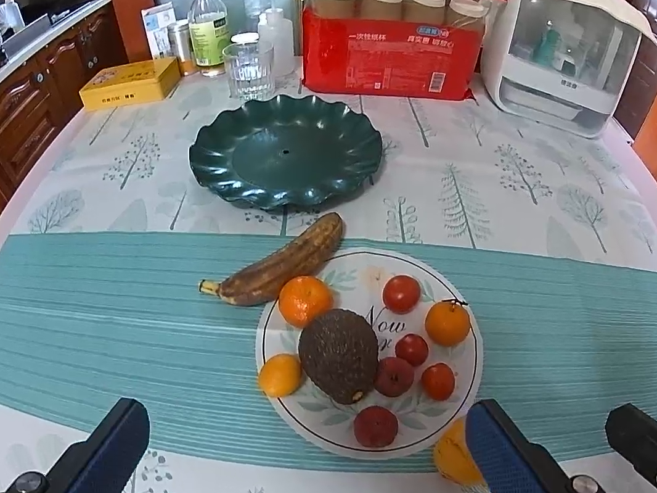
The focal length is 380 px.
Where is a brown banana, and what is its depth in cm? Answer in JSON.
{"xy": [255, 285], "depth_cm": 32.9}
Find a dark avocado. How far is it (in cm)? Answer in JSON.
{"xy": [337, 346], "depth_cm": 26.9}
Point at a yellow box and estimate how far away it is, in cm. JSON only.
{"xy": [145, 81], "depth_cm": 54.9}
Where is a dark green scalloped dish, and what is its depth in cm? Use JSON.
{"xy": [282, 151], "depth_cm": 46.4}
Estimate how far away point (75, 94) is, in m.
1.413
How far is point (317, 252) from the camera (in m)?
0.349
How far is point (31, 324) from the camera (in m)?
0.342
